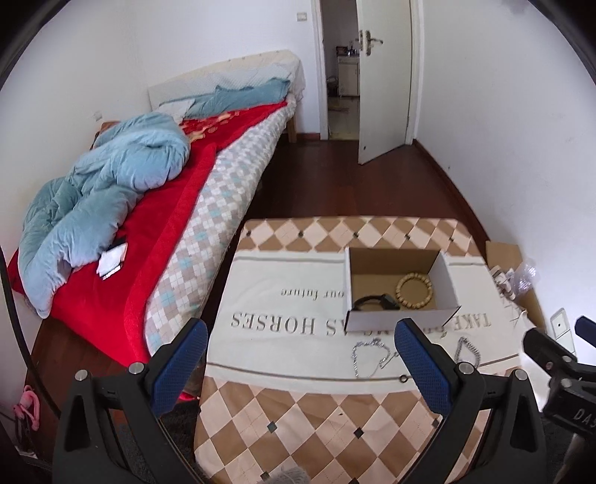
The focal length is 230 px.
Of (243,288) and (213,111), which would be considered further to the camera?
(213,111)

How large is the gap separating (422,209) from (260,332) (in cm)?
128.0

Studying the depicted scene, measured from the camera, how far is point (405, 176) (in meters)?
1.517

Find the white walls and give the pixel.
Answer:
(503, 112)

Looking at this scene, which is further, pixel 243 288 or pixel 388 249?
pixel 243 288

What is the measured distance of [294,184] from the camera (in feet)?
4.930

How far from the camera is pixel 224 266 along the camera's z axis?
0.574m

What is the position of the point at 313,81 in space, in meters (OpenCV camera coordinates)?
(0.127, -1.533, 1.621)

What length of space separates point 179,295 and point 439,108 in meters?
2.010

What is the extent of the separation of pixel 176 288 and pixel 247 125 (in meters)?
0.940

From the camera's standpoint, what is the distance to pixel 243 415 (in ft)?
0.864

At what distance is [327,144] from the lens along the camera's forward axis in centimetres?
197.0

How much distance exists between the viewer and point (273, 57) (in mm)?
1417

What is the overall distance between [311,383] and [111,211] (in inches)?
25.57

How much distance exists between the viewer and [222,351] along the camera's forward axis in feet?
1.101

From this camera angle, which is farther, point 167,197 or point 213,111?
point 213,111

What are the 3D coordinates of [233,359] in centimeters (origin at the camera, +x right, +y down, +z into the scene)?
(-10.5, 17.0, 32.7)

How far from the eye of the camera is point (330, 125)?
7.901ft
